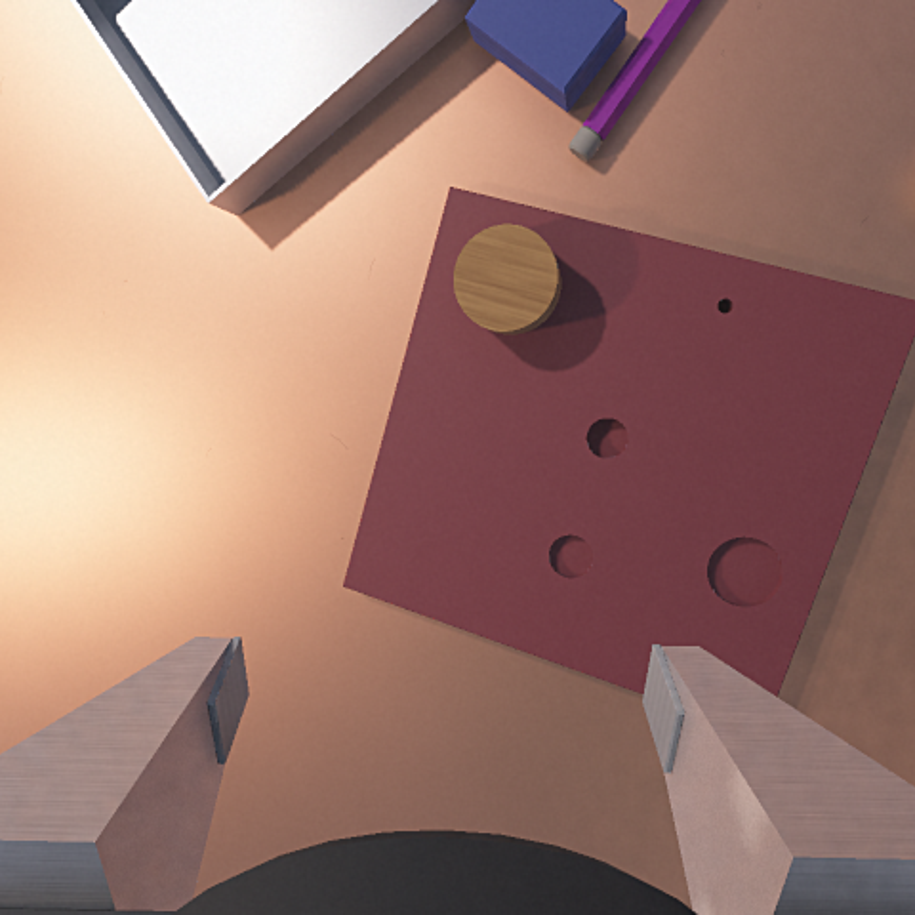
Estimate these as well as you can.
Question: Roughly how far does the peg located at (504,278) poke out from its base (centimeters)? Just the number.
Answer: 2

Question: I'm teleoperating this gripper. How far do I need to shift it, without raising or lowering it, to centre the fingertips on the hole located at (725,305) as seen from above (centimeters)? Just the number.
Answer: 11

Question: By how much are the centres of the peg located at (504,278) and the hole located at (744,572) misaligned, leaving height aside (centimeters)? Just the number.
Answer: 15

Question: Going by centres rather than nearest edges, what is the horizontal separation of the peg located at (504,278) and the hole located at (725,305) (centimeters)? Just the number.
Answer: 9

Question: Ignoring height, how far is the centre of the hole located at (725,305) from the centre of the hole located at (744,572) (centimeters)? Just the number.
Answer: 11

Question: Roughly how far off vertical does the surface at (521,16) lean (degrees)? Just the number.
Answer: 90

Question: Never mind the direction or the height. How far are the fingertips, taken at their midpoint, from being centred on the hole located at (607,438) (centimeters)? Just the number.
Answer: 4

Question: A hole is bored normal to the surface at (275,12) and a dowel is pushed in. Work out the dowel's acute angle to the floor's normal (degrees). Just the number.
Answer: 0

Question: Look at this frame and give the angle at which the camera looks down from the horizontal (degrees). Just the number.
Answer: 77

